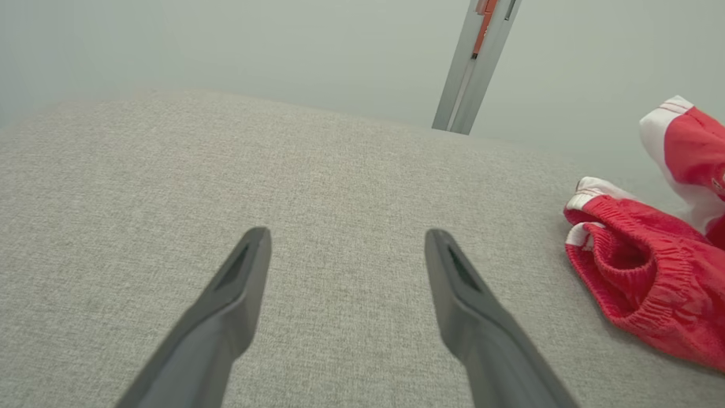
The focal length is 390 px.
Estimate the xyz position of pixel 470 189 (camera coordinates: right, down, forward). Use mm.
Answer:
(95, -13, 350)

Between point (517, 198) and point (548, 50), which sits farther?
point (548, 50)

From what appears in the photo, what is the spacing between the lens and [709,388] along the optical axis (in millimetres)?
225

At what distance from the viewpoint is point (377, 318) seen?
218 mm

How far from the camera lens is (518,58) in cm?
72.9

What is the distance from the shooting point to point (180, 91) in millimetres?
448

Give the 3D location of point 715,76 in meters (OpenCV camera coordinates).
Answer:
(0.657, -0.237, 0.745)

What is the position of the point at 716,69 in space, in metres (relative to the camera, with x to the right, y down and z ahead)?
(0.652, -0.248, 0.735)

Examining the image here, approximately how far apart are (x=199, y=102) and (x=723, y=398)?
1.620 feet

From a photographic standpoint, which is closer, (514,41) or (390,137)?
(390,137)

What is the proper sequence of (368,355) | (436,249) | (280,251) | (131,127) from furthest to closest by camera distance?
(131,127) → (280,251) → (368,355) → (436,249)

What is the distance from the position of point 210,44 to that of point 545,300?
0.718 metres

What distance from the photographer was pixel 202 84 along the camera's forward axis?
29.97 inches

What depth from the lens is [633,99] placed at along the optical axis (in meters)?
0.770

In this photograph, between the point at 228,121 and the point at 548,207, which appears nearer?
the point at 548,207

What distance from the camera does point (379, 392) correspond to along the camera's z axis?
187mm

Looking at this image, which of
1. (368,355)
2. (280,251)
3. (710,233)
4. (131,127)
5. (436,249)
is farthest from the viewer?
(131,127)

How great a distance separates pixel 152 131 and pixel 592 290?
37.5 centimetres

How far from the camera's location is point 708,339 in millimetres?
221

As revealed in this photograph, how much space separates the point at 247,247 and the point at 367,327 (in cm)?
13.5

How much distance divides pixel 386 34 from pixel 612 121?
480mm

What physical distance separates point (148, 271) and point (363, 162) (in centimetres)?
20.4

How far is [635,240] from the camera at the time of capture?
9.73 inches
